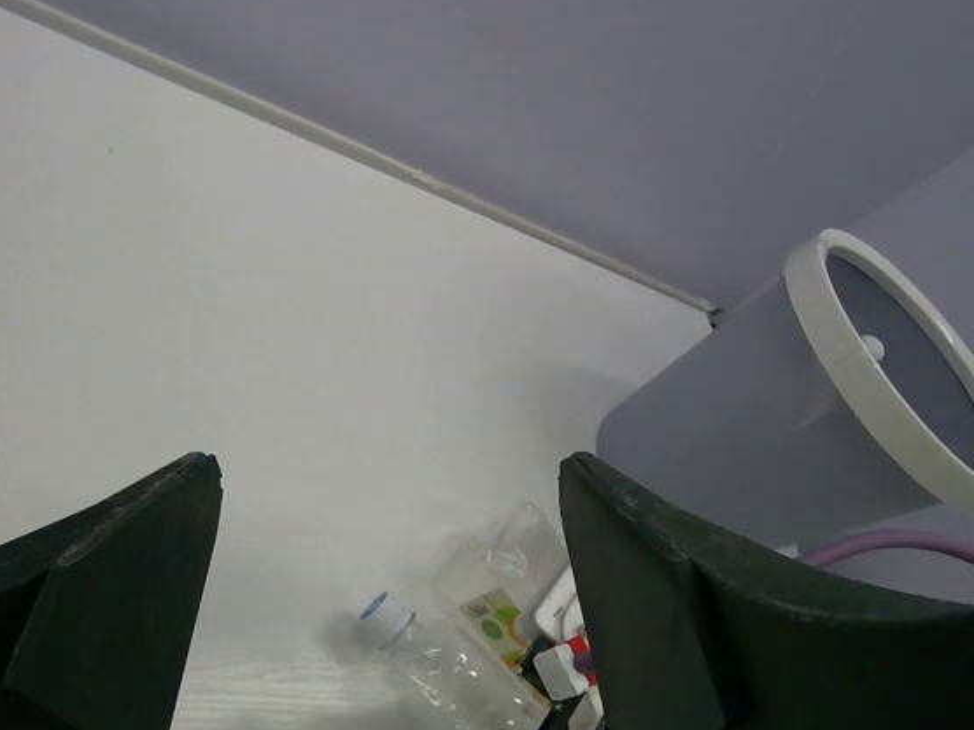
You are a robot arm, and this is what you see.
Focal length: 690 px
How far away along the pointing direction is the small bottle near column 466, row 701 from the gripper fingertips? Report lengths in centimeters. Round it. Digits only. 5
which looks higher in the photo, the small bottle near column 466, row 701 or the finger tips the finger tips
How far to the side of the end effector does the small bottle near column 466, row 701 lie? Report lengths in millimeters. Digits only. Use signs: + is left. -40
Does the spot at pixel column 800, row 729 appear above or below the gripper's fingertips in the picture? below
